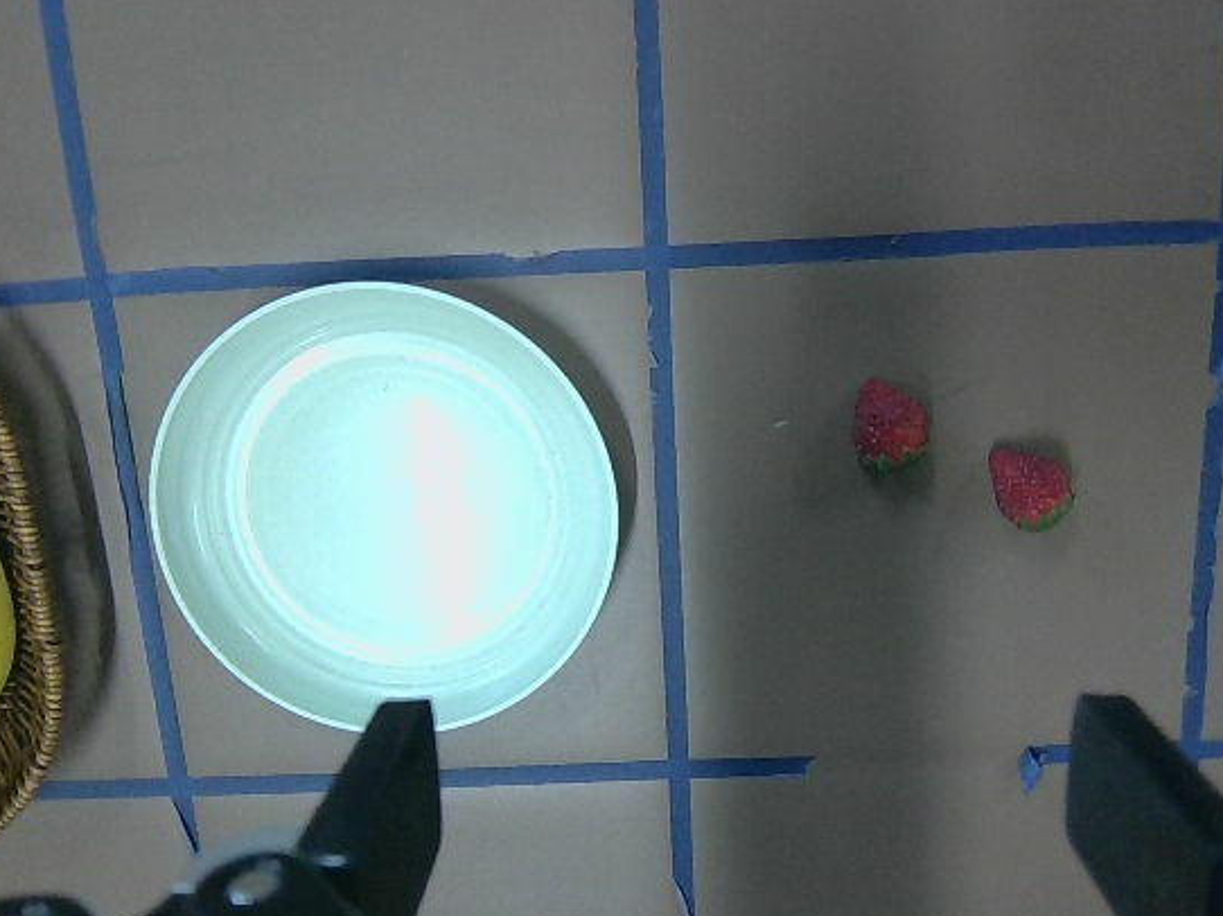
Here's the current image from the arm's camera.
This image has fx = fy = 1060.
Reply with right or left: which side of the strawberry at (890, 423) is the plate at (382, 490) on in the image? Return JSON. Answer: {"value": "left"}
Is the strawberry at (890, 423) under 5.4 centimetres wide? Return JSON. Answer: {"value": true}
